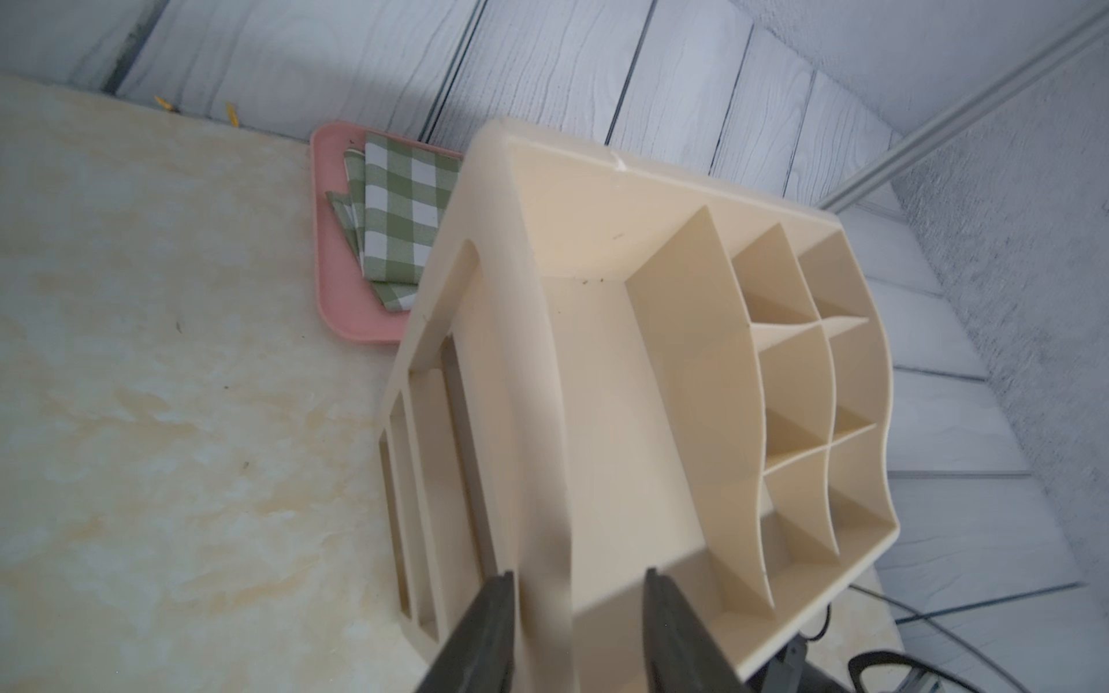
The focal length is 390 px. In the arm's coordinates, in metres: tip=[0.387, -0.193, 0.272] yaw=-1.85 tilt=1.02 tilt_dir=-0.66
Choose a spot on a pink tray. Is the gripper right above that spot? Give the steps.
Pink tray: pixel (352, 311)
Where the gripper would land: (459, 577)
Error right in the picture ≈ -0.067 m
Error up in the picture ≈ 0.187 m
Picture right, in the arm's axes = (cos(yaw), sin(yaw)) = (cos(-1.85), sin(-1.85)) = (-0.276, -0.961)
Picture up, in the arm's axes = (-sin(yaw), cos(yaw)) = (0.961, -0.276)
Move = error right * picture right + error up * picture up = -0.067 * (-0.276, -0.961) + 0.187 * (0.961, -0.276) = (0.198, 0.013) m
Target = tip + move = (0.387, -0.193) + (0.198, 0.013) = (0.585, -0.180) m
Length of the move = sqrt(0.198^2 + 0.013^2) = 0.198 m
Lined up (within 0.02 m)? 0.198 >= 0.02, so no
